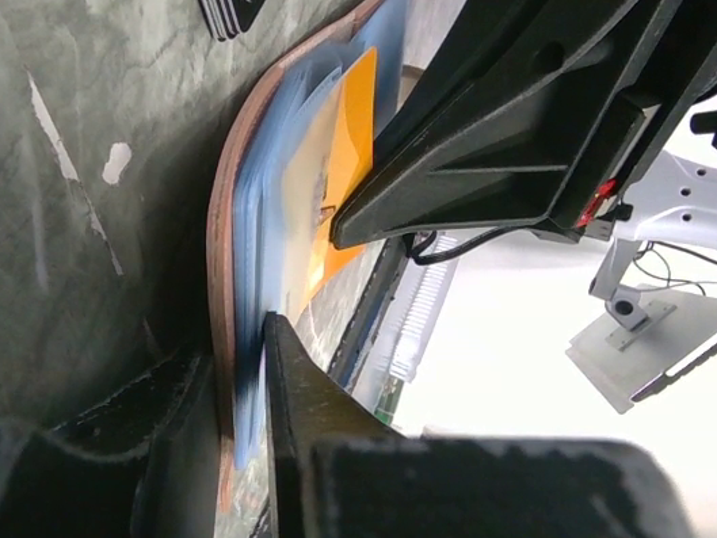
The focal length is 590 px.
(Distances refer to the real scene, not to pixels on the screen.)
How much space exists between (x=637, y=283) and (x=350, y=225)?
914 millimetres

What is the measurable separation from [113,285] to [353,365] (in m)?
0.333

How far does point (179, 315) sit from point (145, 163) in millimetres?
44

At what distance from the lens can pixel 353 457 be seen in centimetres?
3.3

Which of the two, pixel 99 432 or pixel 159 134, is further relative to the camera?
pixel 159 134

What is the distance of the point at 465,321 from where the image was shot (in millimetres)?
1721

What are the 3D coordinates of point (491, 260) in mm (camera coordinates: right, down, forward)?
(309, -20, 1454)

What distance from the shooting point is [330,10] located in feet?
0.518

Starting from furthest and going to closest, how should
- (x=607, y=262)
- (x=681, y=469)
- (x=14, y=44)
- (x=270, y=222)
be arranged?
(x=681, y=469), (x=607, y=262), (x=270, y=222), (x=14, y=44)

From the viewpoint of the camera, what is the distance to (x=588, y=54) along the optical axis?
17.3 centimetres

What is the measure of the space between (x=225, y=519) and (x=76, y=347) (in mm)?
166

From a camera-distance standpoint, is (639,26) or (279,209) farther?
(639,26)

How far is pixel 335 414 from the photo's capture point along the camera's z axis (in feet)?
0.272

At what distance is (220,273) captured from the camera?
0.110 metres

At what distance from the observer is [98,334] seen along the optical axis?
0.324 ft

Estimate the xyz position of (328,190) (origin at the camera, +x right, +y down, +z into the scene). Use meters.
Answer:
(-0.009, -0.023, 0.174)

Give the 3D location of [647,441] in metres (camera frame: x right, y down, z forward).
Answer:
(0.893, 0.539, 1.990)

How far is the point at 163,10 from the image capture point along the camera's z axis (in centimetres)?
8.7

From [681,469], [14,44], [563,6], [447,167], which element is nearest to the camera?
[14,44]

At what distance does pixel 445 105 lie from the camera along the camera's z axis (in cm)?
18.2

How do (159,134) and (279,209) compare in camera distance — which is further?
(279,209)

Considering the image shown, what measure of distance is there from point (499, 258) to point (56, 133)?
1.412m

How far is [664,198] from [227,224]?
42.5 centimetres
